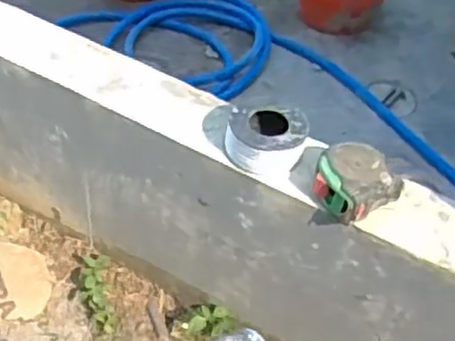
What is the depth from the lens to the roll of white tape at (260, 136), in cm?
74.7
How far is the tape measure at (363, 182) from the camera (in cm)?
70.2
